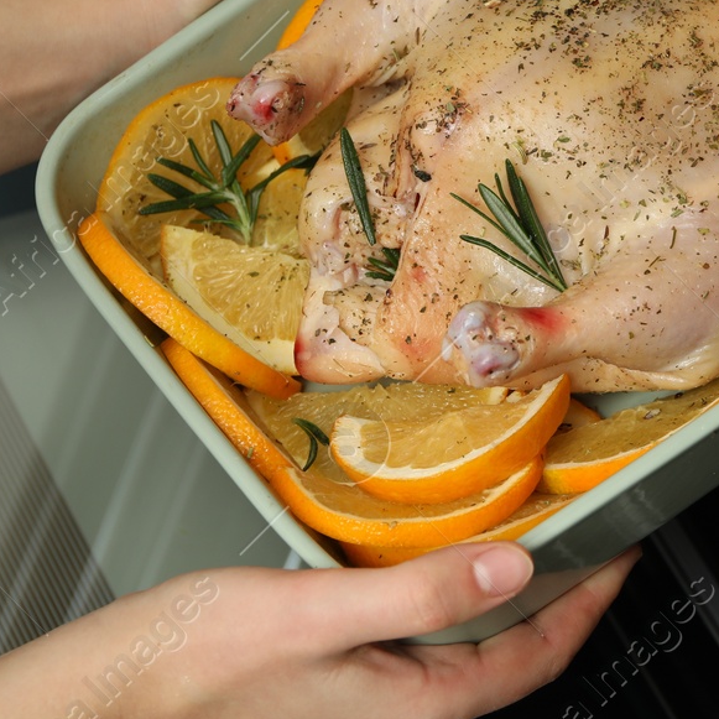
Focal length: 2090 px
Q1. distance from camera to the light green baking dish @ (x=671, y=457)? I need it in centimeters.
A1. 61.1 cm

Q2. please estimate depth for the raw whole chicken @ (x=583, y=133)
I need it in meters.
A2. 0.681 m

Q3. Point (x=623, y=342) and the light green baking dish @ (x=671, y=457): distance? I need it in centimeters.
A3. 5.8 cm

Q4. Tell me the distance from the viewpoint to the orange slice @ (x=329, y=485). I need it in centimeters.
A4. 65.3 cm

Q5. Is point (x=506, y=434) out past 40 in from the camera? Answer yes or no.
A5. no

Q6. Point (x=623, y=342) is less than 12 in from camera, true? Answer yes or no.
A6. no

